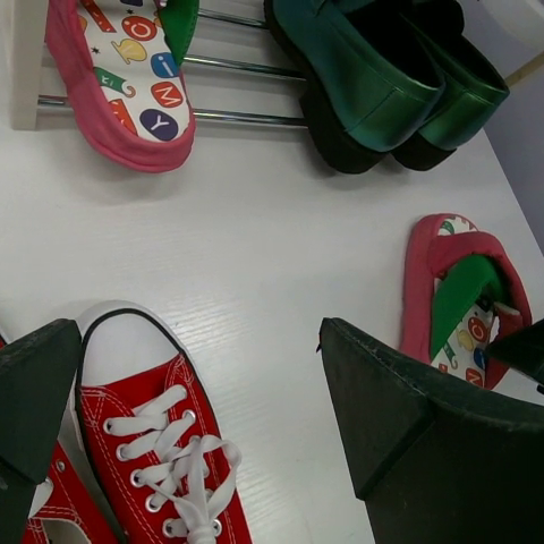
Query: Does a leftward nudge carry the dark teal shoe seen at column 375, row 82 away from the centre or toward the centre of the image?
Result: Toward the centre.
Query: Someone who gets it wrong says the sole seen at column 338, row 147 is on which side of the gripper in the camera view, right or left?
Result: Left.
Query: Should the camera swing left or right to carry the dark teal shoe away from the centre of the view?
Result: Left.
